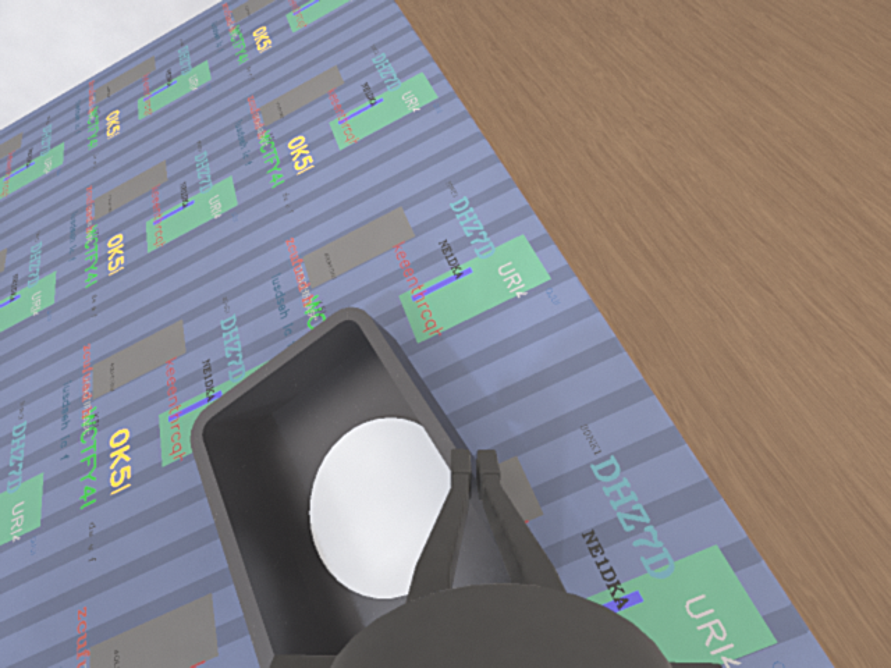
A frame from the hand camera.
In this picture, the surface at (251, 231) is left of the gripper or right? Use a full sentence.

With respect to the fingers, the surface at (251, 231) is located on the left.

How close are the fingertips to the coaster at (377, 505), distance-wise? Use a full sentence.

From the fingertips, the distance to the coaster comes to 7.1 cm.

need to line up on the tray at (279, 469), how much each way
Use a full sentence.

To point right at the tray, I need to shift 11.0 cm left and 4.1 cm down.

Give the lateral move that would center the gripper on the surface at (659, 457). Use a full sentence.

Laterally, the surface at (659, 457) lies away from the gripper tips by 9.0 cm right.

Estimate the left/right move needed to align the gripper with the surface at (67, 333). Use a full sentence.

Centering the tool tip on the surface at (67, 333) calls for a sideways translation of 32.4 cm left.

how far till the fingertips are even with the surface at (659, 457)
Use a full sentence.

The gripper's remaining advance to be level with the surface at (659, 457) is 2.2 cm.

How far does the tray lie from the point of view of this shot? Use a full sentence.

The estimated depth of the tray from the camera is 22.3 cm.

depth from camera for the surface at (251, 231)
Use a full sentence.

The camera sees the surface at (251, 231) at a depth of 30.1 cm.

